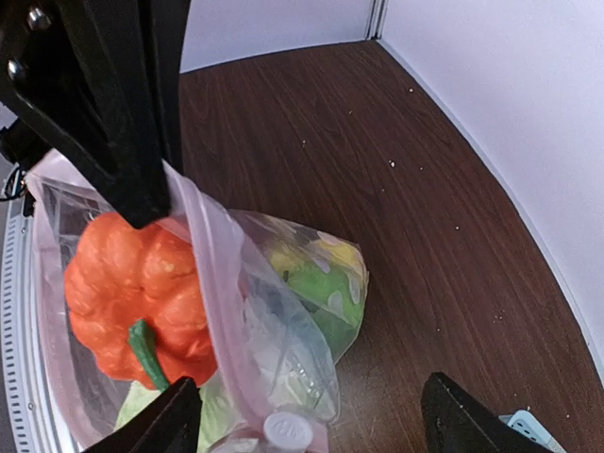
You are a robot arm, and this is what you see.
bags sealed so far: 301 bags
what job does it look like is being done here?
it looks like a clear bag with things inside is being handled, maybe to open or close it.
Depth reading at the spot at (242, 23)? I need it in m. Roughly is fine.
0.56
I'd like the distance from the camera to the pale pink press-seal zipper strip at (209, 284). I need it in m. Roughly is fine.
0.07
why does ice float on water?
ice floats because it's less dense than liquid water.
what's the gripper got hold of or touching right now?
a black gripper finger is at the pinkish top edge of a clear plastic bag.
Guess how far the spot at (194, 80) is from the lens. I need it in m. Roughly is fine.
0.56
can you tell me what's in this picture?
a black gripper is at the pinkish rim of a clear bag holding a bumpy red-orange item with a green stem-like part and something green, on a dark wood-look surface with white sides.
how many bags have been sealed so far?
301 bags
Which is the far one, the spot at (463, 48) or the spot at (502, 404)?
spot at (463, 48)
